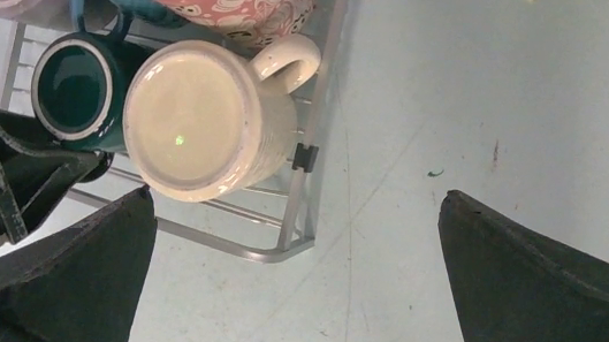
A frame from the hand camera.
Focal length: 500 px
If a robot used the cream mug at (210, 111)'s position as its estimate of where the dark teal cup is, which way would that estimate be off in the image, left or right?
Right.
Along the image's horizontal, which way should someone push the cream mug to move it toward the dark teal cup, right or left?
Left.
